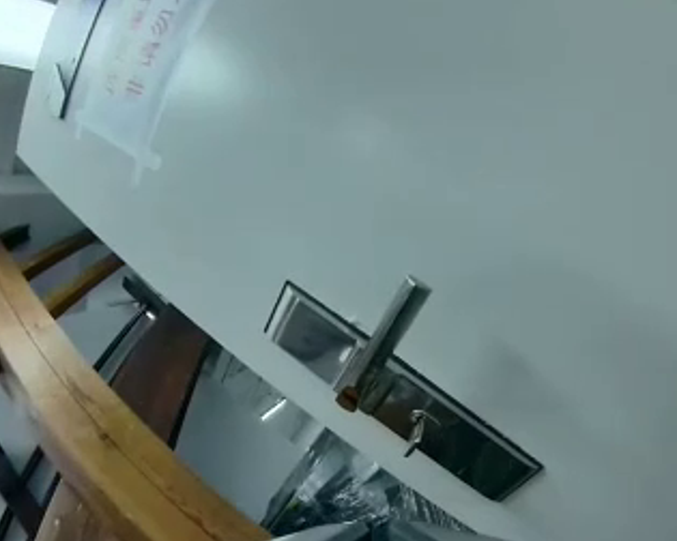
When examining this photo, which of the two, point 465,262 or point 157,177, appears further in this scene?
point 157,177

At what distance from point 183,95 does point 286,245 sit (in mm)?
246

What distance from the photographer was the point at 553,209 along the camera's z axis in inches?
9.47

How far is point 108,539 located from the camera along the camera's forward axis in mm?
414

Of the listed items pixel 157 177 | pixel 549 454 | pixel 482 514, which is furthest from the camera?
pixel 157 177

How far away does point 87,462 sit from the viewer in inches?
16.50

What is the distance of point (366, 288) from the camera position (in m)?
0.32

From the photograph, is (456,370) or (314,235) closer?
(456,370)

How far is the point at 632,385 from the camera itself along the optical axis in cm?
21.1

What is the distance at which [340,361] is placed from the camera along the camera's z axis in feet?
1.07

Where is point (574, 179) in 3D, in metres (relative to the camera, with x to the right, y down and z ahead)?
(0.186, -0.085, 0.232)

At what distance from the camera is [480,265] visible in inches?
10.59

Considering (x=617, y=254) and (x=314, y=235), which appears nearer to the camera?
(x=617, y=254)

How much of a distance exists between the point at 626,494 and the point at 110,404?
0.84 meters

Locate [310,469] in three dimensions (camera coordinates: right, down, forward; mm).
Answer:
(-103, 621, 900)

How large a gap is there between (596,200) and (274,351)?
0.35 meters

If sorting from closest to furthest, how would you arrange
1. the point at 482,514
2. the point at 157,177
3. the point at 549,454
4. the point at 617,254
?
the point at 617,254, the point at 549,454, the point at 482,514, the point at 157,177

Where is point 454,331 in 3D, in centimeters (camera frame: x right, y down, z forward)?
(10.6, 5.3, 28.2)

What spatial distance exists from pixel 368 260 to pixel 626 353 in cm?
25.1

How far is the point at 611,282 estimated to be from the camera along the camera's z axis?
221 millimetres

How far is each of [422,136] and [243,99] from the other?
201 mm

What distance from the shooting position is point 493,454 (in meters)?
0.27

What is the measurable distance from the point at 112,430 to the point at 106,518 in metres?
0.17
